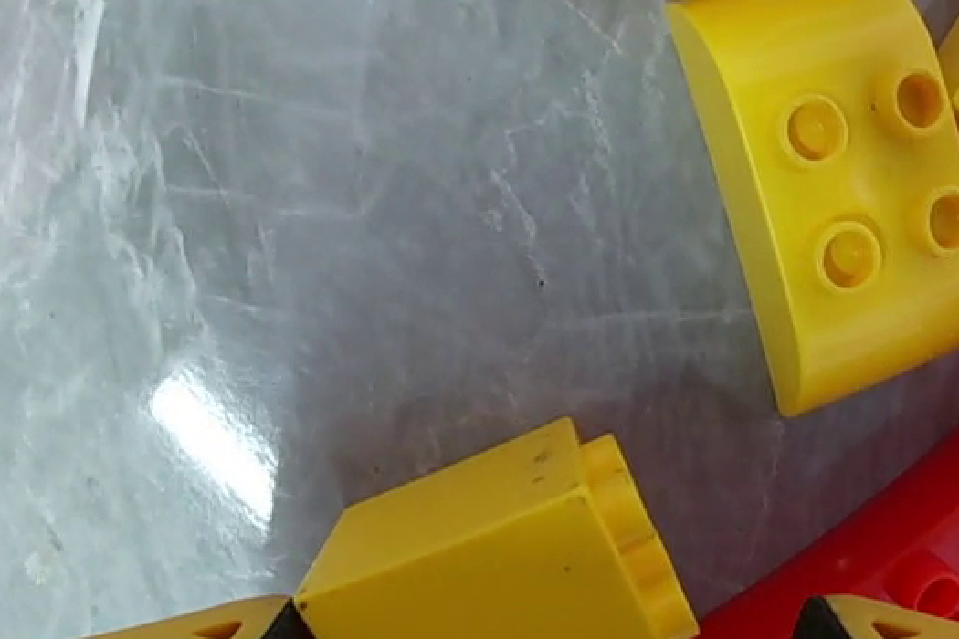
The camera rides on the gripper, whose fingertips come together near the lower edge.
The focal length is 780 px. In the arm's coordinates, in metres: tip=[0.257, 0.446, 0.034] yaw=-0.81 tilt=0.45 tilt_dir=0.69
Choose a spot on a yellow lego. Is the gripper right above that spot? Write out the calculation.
Yellow lego: at (494, 610)
Where the gripper would land: (569, 637)
Offset right in the picture: about -0.009 m
Offset up in the picture: about 0.009 m
Picture right, in the arm's axes = (cos(yaw), sin(yaw)) = (cos(-0.81), sin(-0.81)) = (0.689, -0.724)
Picture up, in the arm's axes = (-sin(yaw), cos(yaw)) = (0.724, 0.689)
Move = offset right * picture right + offset up * picture up = -0.009 * (0.689, -0.724) + 0.009 * (0.724, 0.689) = (0.000, 0.013) m
New position = tip + move = (0.257, 0.446) + (0.000, 0.013) = (0.257, 0.459) m
Distance to move = sqrt(0.000^2 + 0.013^2) = 0.013 m
Lined up (within 0.02 m)? 0.013 < 0.02, so yes
